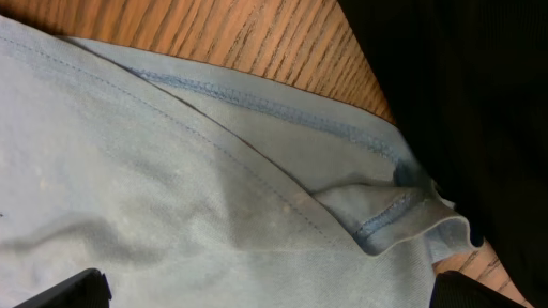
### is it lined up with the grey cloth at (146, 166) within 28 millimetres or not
No

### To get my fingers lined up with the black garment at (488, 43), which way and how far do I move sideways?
Right by 78 millimetres

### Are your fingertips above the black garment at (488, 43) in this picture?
No

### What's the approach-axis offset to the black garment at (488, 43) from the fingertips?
About 58 millimetres

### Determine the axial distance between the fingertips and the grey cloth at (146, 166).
About 82 millimetres

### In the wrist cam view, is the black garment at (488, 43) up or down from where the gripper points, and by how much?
Up by 58 millimetres

